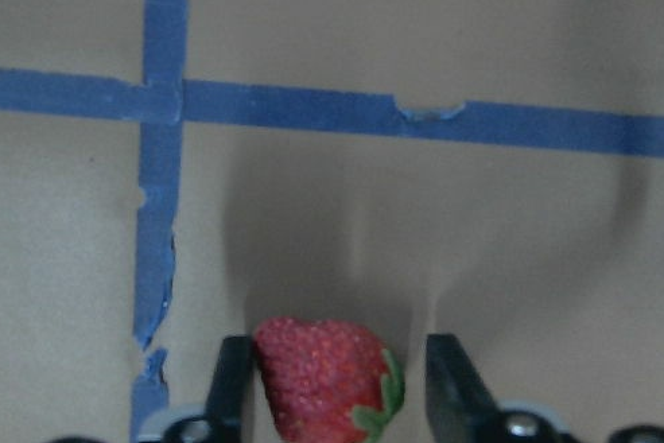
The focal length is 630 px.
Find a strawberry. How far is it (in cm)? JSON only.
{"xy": [333, 380], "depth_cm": 13.0}
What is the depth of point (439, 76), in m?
0.145
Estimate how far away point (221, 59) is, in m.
0.144
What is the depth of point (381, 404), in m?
0.132
